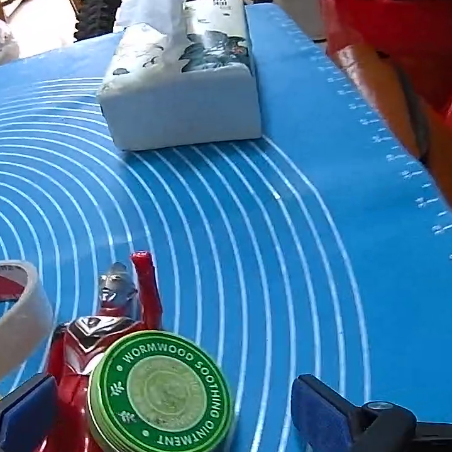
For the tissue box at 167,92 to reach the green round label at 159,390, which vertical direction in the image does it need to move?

down

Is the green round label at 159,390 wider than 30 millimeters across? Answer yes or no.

yes

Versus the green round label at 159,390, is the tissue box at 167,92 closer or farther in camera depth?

farther

